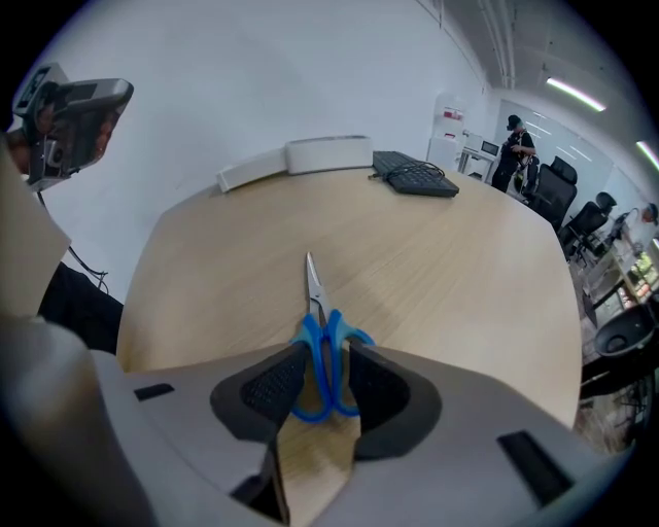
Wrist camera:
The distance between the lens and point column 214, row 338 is 12 centimeters.
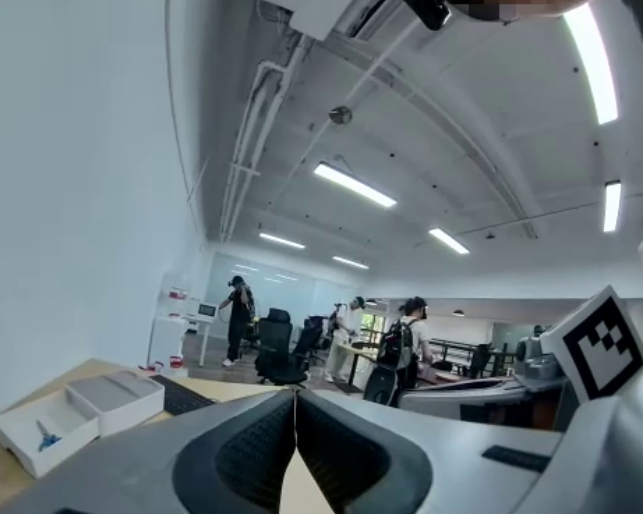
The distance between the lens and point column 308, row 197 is 448 centimeters.
